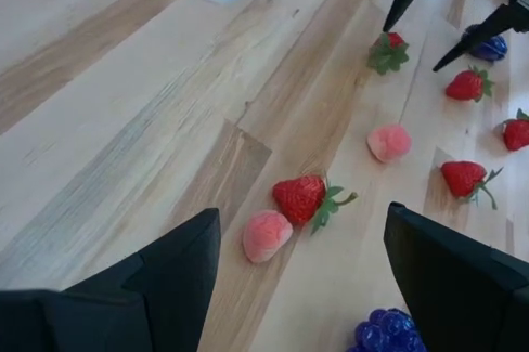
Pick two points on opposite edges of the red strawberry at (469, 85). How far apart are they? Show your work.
Real size ≈ 3.4 cm
Edges: (469, 98), (471, 67)
Apparent size = √((471 − 469)² + (98 − 67)²) = 31 px
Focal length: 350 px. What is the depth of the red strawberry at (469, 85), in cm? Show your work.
Distance from the camera = focal length × real size ÷ apparent size = 350 × 3.4 ÷ 31 = 38.4 cm
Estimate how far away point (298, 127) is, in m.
0.276
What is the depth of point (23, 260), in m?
0.168
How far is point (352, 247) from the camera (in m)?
0.246
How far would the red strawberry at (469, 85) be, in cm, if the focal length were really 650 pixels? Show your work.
Distance from the camera = focal length × real size ÷ apparent size = 650 × 3.4 ÷ 31 = 71.3 cm
